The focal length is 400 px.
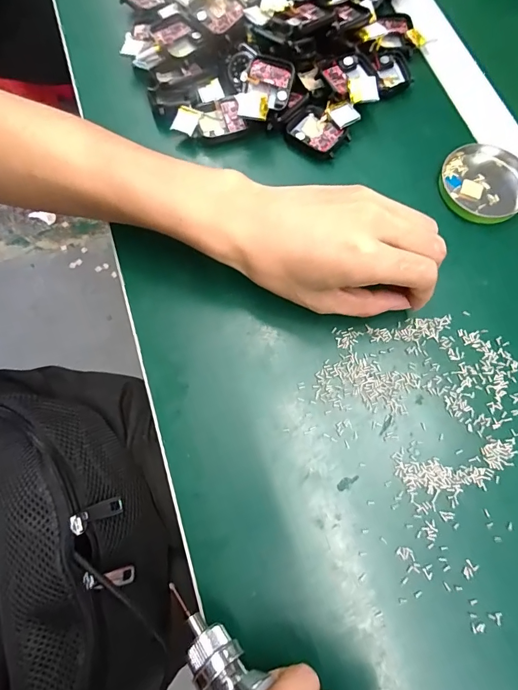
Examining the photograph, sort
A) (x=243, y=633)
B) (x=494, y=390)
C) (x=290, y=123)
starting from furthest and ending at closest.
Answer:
(x=290, y=123)
(x=494, y=390)
(x=243, y=633)

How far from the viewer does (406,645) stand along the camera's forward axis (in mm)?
211

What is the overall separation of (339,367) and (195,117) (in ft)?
0.73

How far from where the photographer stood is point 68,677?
0.27 metres

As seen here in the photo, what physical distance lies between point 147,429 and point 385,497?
9.02 inches

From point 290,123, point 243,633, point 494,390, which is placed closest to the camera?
point 243,633

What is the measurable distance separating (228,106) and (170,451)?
0.27 m

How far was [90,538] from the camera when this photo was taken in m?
0.28

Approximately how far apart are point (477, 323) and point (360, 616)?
19.4 centimetres

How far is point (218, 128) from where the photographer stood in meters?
0.32

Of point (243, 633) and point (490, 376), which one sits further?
point (490, 376)

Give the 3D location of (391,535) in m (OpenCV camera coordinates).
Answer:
(0.077, 0.110, 0.228)

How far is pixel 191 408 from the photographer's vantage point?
25.6 centimetres

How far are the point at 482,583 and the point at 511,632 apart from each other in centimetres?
2.6

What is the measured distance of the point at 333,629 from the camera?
0.709ft

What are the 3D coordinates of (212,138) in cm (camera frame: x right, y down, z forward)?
(-3.5, -16.2, 31.4)

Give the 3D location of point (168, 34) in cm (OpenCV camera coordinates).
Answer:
(-7.2, -25.0, 32.4)

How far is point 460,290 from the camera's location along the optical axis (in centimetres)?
27.3

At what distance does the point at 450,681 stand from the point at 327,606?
72mm

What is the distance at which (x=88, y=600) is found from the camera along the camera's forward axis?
0.903 feet

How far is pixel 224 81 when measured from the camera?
330 millimetres

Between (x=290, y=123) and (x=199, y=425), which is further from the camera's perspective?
(x=290, y=123)

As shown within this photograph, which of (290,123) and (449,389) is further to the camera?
(290,123)
